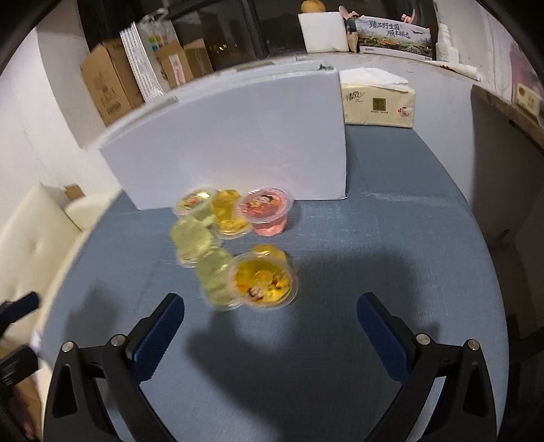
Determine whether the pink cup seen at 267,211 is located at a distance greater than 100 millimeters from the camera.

Yes.

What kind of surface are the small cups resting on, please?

A dark grey tabletop

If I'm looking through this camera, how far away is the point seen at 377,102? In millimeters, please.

255

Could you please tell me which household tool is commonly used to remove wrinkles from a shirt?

A clothes iron

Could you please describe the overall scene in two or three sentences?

Several small, clear jelly-style cups in yellow, pale green and pinkish red are clustered on a dark grey surface, with black gripper fingers reaching in from the lower edge. Behind them is a long white box-like object. Boxes and other assorted items can be seen further back.

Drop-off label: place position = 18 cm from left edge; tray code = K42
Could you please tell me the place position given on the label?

The place position is 18 cm from the left edge.

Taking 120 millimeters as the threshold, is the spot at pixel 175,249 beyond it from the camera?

Yes.

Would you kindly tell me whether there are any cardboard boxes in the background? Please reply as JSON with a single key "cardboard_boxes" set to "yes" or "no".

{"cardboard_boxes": "yes"}

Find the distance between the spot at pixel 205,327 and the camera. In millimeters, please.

139

